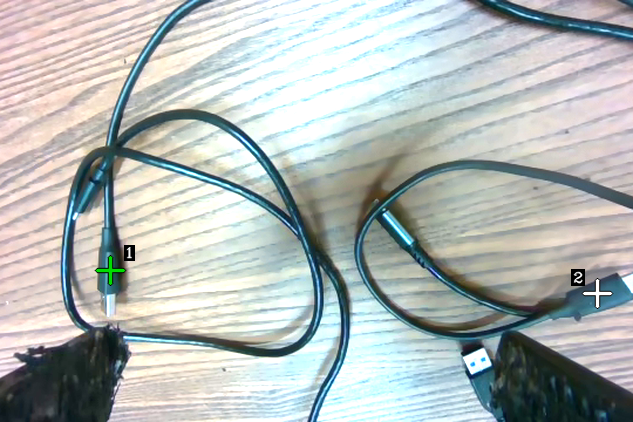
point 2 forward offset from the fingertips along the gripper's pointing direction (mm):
70
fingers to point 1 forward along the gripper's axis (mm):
105
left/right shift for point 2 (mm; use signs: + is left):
-131
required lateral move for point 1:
left
